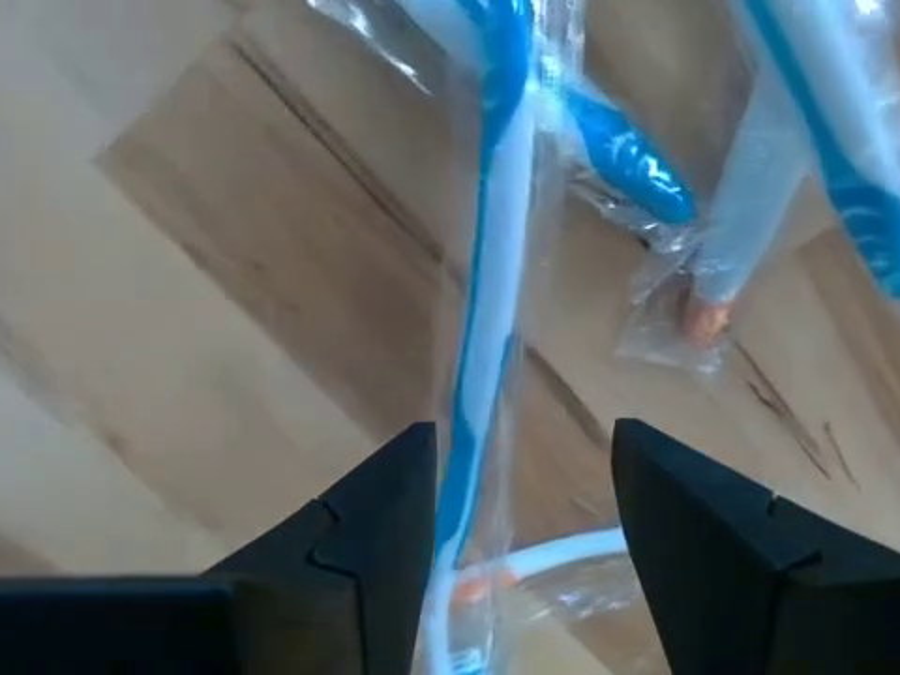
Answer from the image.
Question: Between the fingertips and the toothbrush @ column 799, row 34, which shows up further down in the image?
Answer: the fingertips

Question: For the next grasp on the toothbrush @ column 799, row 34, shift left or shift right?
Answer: right

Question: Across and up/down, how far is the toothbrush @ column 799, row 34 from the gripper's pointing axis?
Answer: right 39 mm, up 67 mm

